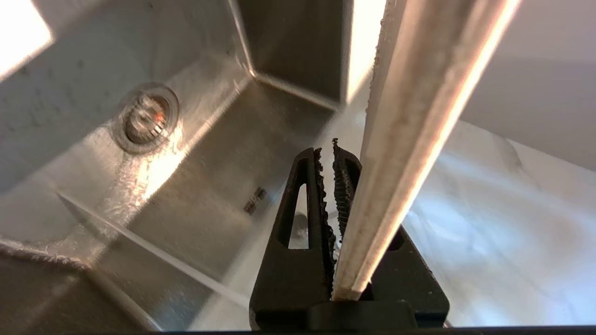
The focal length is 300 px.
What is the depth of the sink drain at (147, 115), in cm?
46.6
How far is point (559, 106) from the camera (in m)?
0.558
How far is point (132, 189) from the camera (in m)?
0.487
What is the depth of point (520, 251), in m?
0.541
